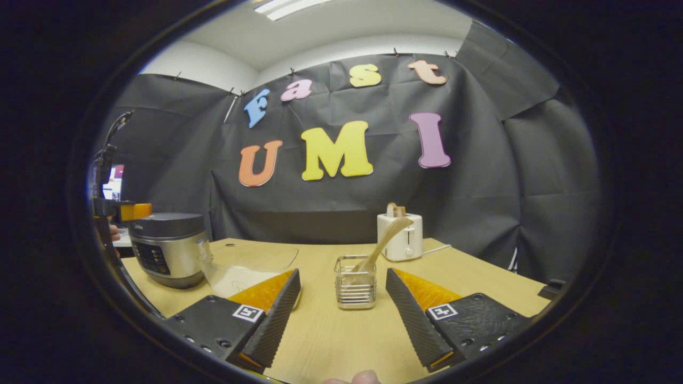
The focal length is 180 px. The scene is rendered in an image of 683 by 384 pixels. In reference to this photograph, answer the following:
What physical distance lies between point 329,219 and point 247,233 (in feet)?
1.893

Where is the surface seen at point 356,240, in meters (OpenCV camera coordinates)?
(0.079, 0.172, 0.811)

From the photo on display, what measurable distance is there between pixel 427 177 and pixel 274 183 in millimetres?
797

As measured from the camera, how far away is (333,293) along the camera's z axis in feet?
1.190

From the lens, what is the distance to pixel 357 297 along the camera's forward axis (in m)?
0.282

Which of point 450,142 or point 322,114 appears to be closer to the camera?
point 450,142

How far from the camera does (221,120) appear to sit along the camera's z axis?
1.095 m

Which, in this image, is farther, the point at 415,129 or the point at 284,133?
the point at 284,133

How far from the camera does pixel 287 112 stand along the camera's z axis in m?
0.940

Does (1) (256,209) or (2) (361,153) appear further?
(1) (256,209)

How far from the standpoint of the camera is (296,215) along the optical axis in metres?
0.879

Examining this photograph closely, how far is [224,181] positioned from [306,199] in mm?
684

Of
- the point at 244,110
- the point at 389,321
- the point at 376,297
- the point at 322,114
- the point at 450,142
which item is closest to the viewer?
the point at 389,321

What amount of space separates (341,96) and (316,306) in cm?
110.1

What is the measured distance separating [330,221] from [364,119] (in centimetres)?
61.2

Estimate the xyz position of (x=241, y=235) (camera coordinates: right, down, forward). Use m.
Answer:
(-0.648, 0.206, 1.019)

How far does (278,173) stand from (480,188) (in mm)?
1053

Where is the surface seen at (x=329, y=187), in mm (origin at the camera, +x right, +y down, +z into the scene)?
(-49, -112, 832)

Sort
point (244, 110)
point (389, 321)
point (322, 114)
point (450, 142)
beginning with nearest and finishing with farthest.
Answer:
point (389, 321)
point (450, 142)
point (322, 114)
point (244, 110)

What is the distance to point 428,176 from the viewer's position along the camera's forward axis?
70.8cm

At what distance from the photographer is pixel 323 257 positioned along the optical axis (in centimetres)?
64.3

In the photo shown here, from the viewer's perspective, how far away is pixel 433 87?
65.2cm

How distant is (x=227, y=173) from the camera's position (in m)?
1.042
